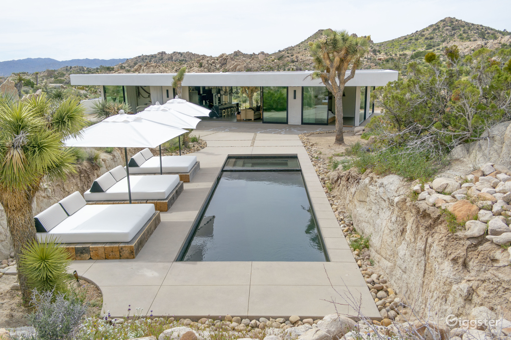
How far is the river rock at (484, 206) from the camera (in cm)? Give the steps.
Endpoints: (475, 203), (492, 206)
Physical size ≈ 25.0 cm
Size in the image = √((492 − 475)² + (206 − 203)²) = 17 px
Focal length ≈ 430 px
Distance from the camera = focal length × physical size / size in the image = 430 × 25.0 / 17 = 632.4 cm
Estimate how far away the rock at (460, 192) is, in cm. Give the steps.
Endpoints: (451, 193), (467, 190)
Physical size ≈ 26.3 cm
Size in the image = √((467 − 451)² + (193 − 190)²) = 16 px
Distance from the camera = focal length × physical size / size in the image = 430 × 26.3 / 16 = 706.8 cm
